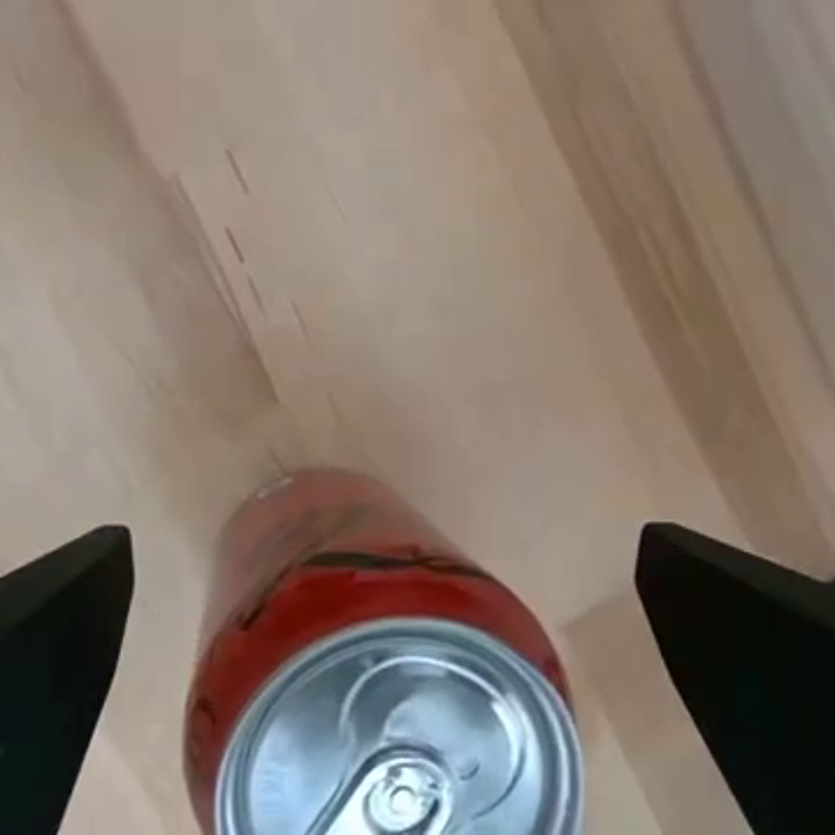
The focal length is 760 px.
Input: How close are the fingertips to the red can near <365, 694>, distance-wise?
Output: 0.8 inches.
